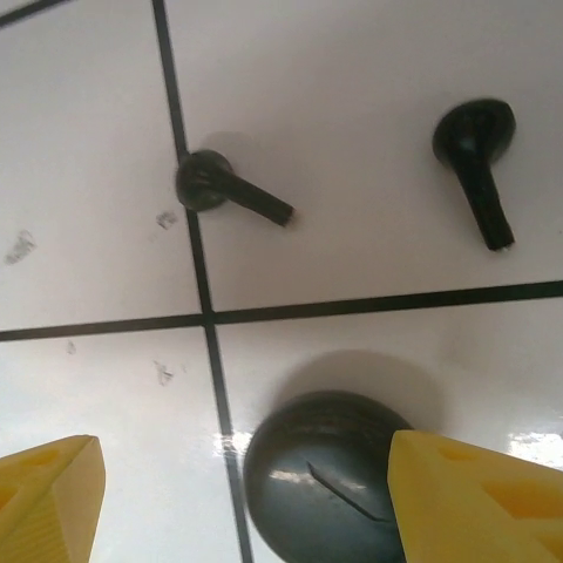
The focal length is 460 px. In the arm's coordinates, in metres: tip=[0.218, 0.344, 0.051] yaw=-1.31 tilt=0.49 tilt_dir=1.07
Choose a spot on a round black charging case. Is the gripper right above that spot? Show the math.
Round black charging case: at (330, 476)
Going straight down, the gripper lands at: (294, 393)
Offset right in the picture ≈ 0.012 m
Offset up in the picture ≈ -0.019 m
Picture right, in the arm's axes = (cos(yaw), sin(yaw)) = (cos(-1.31), sin(-1.31)) = (0.258, -0.966)
Picture up, in the arm's axes = (-sin(yaw), cos(yaw)) = (0.966, 0.258)
Move = offset right × picture right + offset up × picture up = 0.012 × (0.258, -0.966) + (-0.019) × (0.966, 0.258) = (-0.015, -0.016) m
New position = tip + move = (0.218, 0.344) + (-0.015, -0.016) = (0.203, 0.328) m
Distance to move = √((-0.015)² + (-0.016)²) = 0.022 m
Lined up (within 0.02 m)? 0.022 ≥ 0.02, so no
